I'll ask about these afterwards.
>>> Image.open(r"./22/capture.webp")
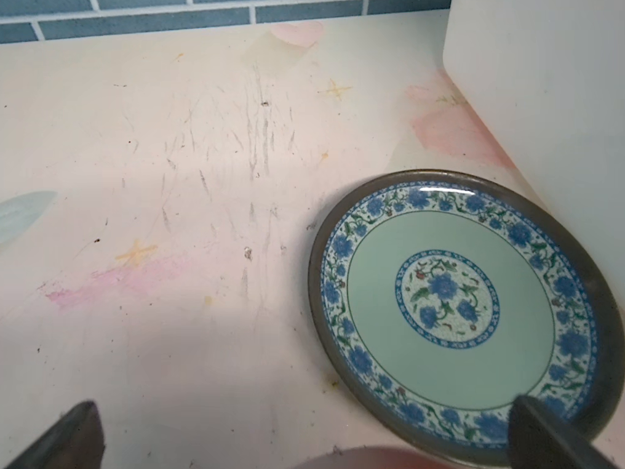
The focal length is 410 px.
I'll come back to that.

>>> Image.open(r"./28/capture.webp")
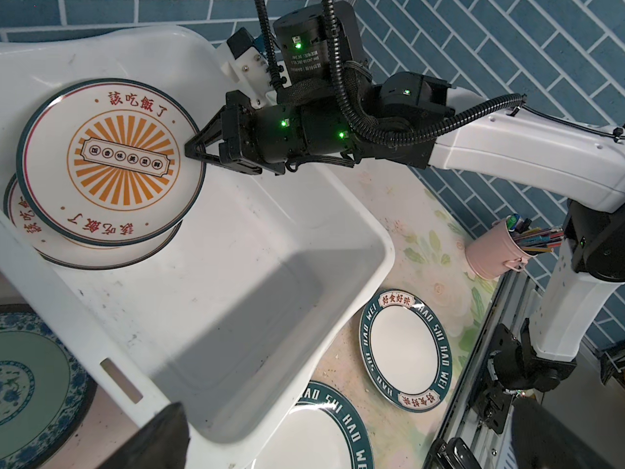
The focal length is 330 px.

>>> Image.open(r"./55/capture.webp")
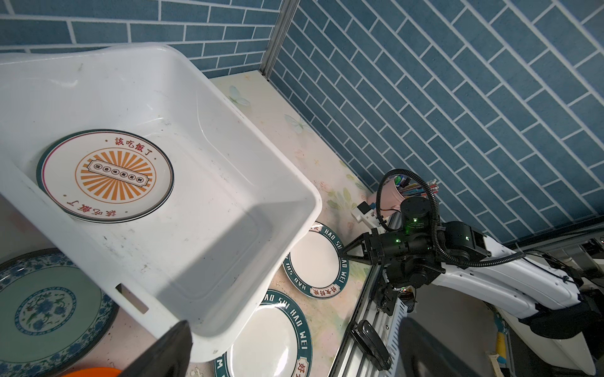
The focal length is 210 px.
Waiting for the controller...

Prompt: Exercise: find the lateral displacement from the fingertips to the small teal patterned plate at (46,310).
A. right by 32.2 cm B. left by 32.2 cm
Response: B. left by 32.2 cm

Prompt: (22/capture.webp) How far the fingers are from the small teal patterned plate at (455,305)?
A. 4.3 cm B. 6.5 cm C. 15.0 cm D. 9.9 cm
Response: C. 15.0 cm

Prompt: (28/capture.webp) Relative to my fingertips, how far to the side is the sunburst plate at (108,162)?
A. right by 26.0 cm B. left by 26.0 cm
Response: B. left by 26.0 cm

